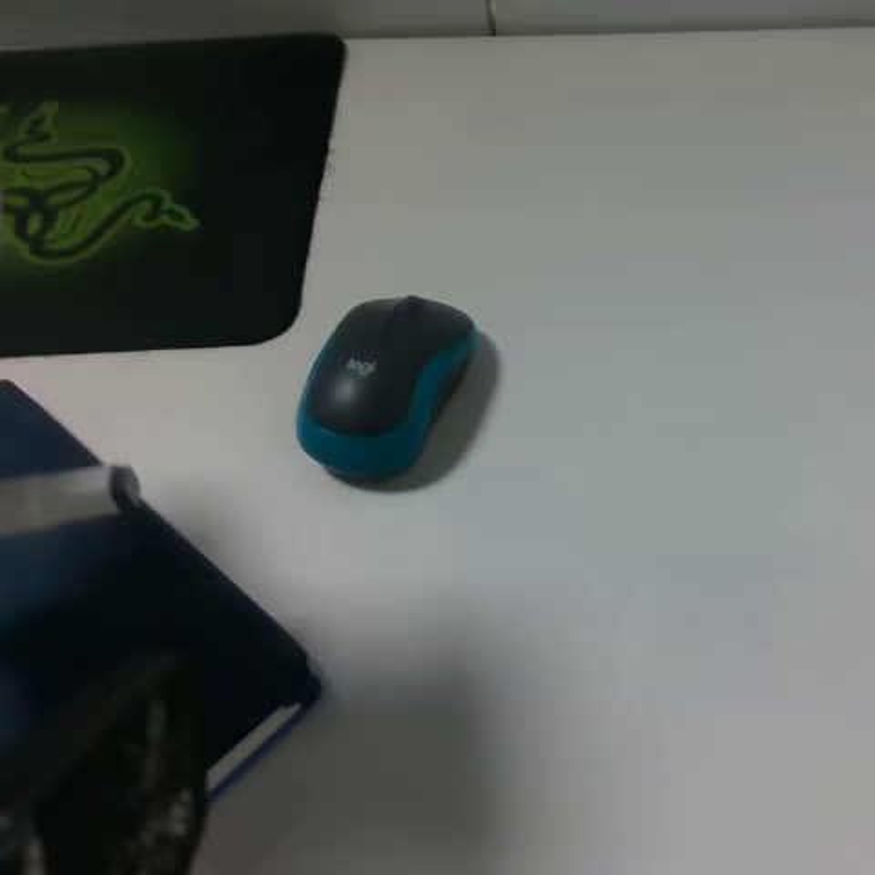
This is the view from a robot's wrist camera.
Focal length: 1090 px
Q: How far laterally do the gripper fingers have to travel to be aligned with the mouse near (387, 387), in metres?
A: left 0.079 m
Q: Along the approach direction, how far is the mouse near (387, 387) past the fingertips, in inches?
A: 12.1 in
